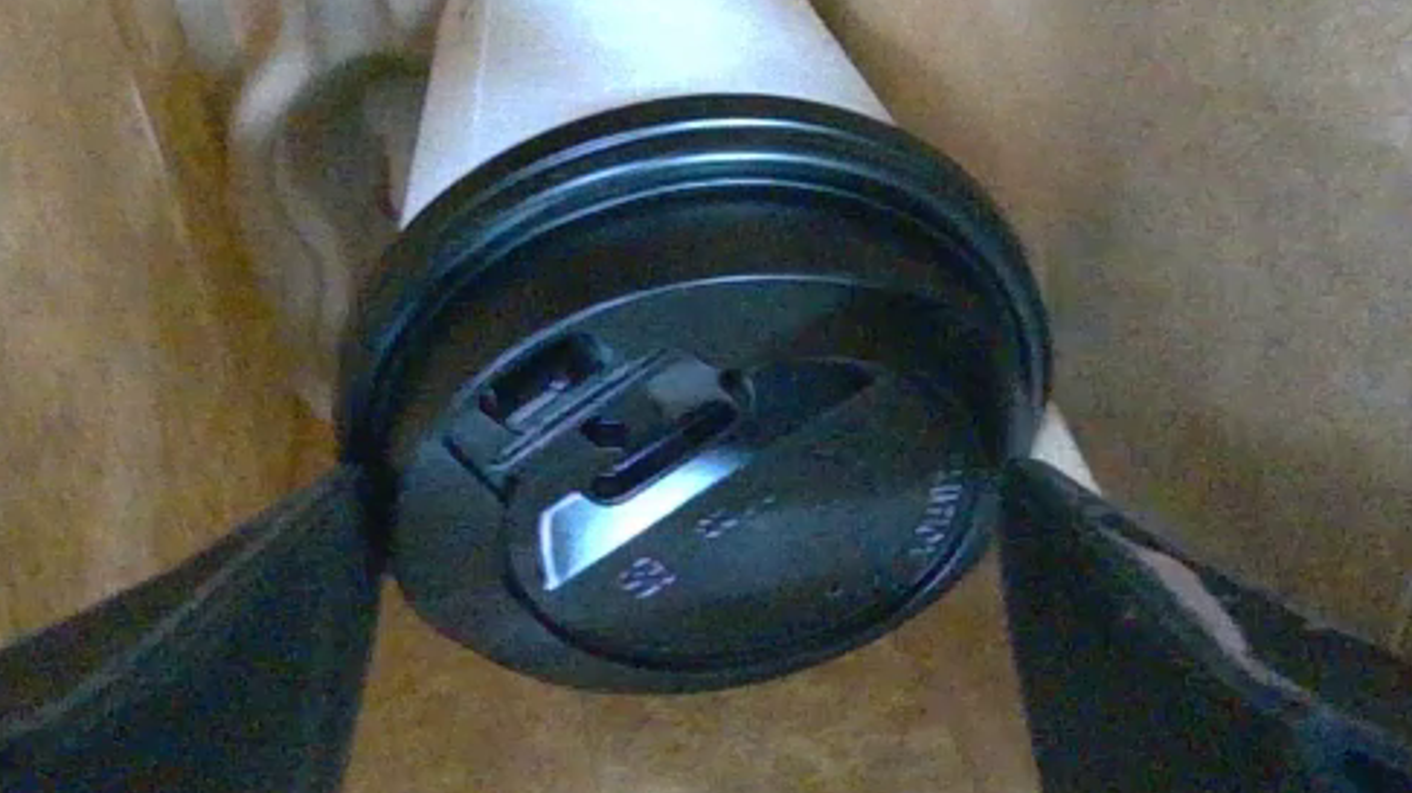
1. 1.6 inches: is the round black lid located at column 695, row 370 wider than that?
yes
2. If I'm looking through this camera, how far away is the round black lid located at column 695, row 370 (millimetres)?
It's 135 millimetres away.
